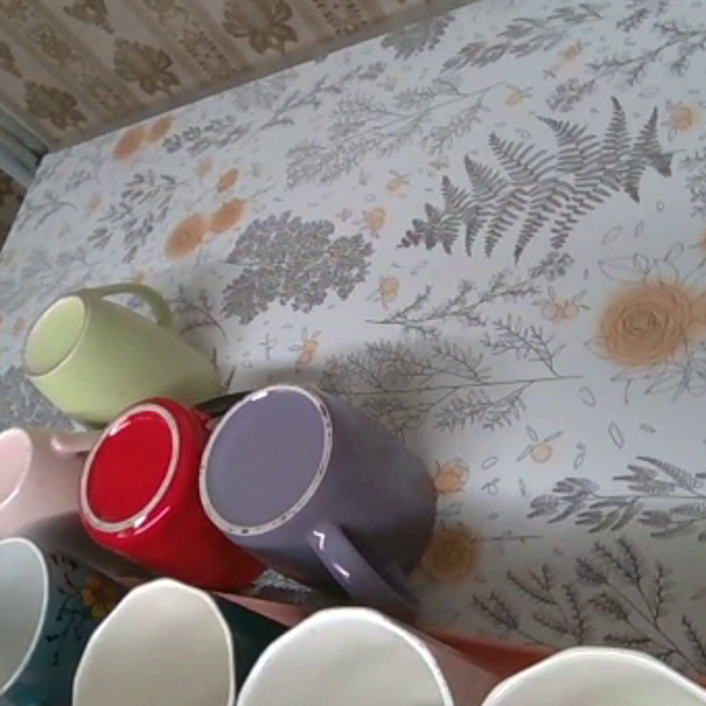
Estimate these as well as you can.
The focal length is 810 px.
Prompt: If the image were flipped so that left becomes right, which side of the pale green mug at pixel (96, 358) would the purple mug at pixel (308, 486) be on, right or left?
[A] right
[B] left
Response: [B] left

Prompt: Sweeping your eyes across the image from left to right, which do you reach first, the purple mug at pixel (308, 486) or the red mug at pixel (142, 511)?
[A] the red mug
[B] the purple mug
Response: [A] the red mug

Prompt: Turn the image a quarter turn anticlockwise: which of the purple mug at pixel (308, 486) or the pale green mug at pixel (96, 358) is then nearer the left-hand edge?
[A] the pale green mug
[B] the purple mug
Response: [A] the pale green mug

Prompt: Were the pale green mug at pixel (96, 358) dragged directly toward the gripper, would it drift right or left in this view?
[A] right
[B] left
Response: [A] right

